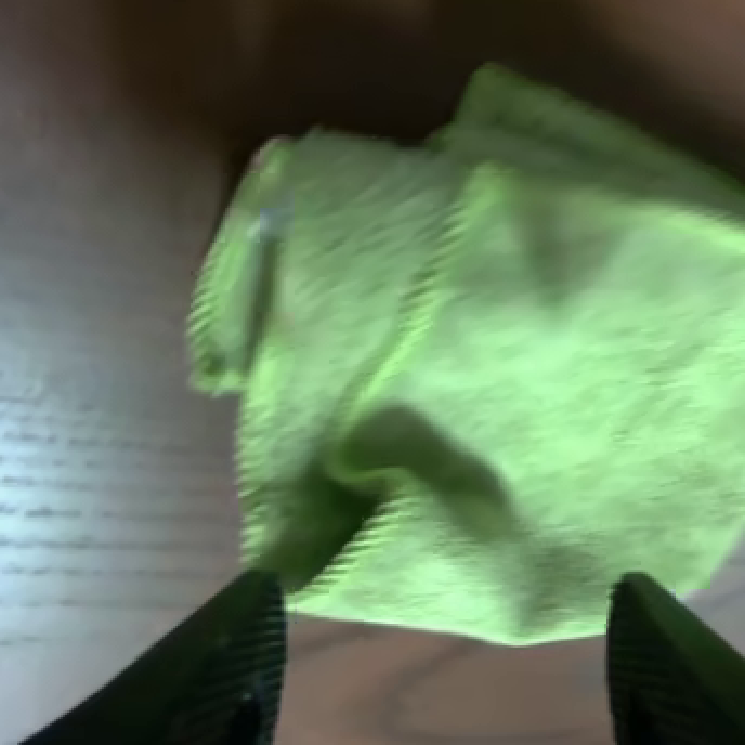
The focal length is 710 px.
With the gripper as reference, the folded yellow-green terry cloth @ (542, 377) sits to the right.
By my estimate, the folded yellow-green terry cloth is 143mm from the camera.
